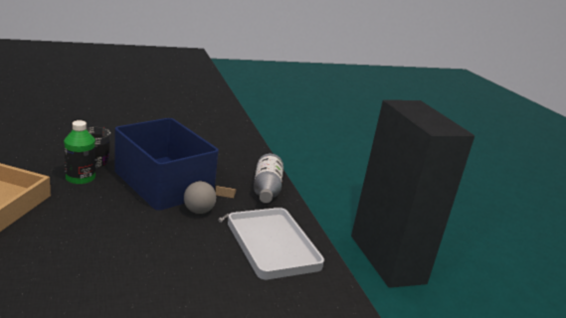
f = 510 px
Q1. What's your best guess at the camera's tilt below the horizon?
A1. 25 degrees

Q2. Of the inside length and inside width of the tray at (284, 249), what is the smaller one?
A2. 13.3 cm

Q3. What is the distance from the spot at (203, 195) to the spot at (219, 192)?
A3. 12.1 cm

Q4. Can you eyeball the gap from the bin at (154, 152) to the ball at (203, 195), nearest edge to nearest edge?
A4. 0.8 cm

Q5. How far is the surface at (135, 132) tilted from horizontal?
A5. 90 degrees

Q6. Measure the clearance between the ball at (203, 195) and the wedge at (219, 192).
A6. 5.1 cm

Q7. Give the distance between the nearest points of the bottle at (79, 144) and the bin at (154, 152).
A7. 5.1 cm

